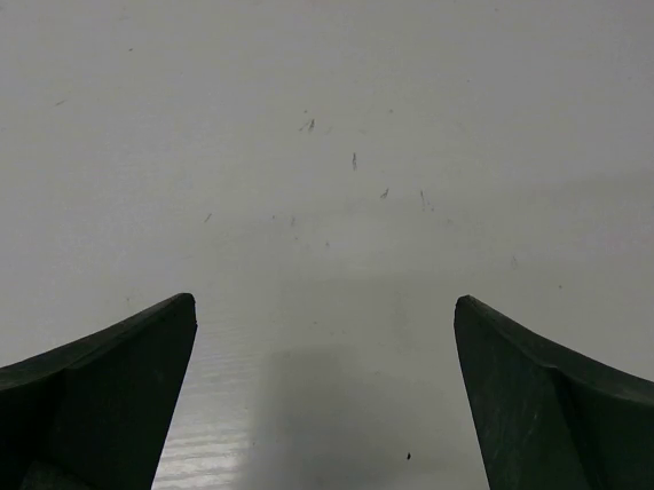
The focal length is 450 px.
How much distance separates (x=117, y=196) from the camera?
10.08 inches

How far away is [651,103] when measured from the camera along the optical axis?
0.855ft

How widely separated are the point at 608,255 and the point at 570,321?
42 millimetres

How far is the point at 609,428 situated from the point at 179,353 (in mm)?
114

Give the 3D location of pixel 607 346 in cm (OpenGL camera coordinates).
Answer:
(12.7, -4.6, -19.8)

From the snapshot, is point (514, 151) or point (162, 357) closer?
point (162, 357)

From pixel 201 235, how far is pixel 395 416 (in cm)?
13.3

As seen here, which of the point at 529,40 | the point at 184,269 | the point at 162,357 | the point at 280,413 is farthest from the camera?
the point at 529,40

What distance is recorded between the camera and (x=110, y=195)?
0.257 m

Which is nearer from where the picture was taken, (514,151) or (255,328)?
(255,328)

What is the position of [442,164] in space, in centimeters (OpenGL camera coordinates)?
(6.5, 4.5, -25.1)

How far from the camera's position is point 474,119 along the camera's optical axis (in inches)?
10.40

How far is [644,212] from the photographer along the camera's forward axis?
227 millimetres

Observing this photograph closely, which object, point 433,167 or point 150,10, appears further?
point 150,10

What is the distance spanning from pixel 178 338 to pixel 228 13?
10.81 inches

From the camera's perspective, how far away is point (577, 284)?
0.212 meters

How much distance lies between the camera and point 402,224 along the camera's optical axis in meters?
0.234

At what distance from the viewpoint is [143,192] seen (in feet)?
0.840

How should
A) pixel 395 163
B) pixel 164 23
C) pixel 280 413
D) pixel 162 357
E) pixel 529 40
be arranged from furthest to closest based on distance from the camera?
pixel 164 23 > pixel 529 40 > pixel 395 163 > pixel 280 413 > pixel 162 357

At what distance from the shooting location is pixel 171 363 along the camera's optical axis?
131mm

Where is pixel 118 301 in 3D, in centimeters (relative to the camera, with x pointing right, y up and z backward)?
(-10.4, -2.8, -22.5)

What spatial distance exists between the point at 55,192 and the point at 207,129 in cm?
9.4

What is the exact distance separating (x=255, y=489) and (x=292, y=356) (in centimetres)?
5.6
